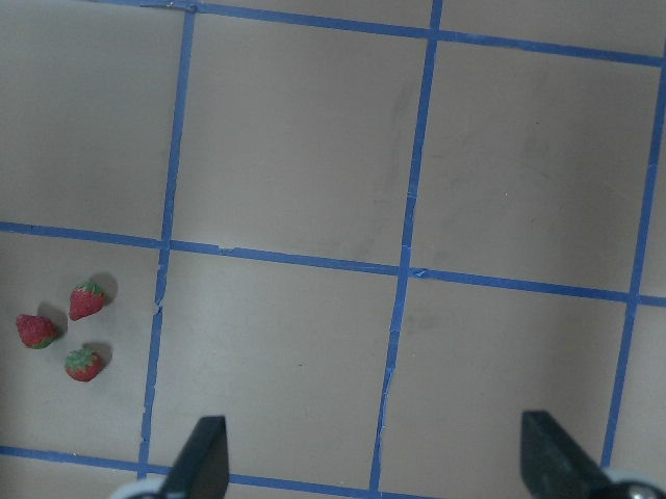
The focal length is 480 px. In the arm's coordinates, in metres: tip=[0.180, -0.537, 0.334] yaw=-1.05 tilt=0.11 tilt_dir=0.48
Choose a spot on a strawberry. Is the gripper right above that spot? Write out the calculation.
Strawberry: at (37, 332)
Where the gripper would land: (349, 308)
Error right in the picture ≈ -0.304 m
Error up in the picture ≈ -0.012 m
Picture right, in the arm's axes = (cos(yaw), sin(yaw)) = (cos(-1.05), sin(-1.05)) = (0.498, -0.867)
Picture up, in the arm's axes = (-sin(yaw), cos(yaw)) = (0.867, 0.498)
Move = error right × picture right + error up × picture up = -0.304 × (0.498, -0.867) + (-0.012) × (0.867, 0.498) = (-0.162, 0.258) m
Target = tip + move = (0.180, -0.537) + (-0.162, 0.258) = (0.018, -0.279) m
Distance to move = √((-0.162)² + 0.258²) = 0.305 m
Lined up (within 0.02 m)? 0.305 ≥ 0.02, so no
